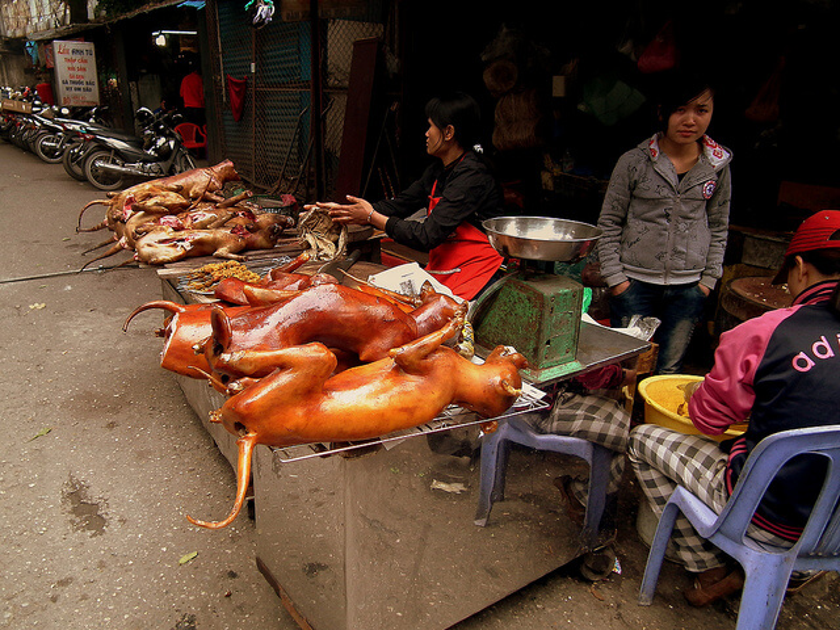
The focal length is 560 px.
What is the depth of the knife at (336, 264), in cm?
343.2
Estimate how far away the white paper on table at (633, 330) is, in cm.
254.5
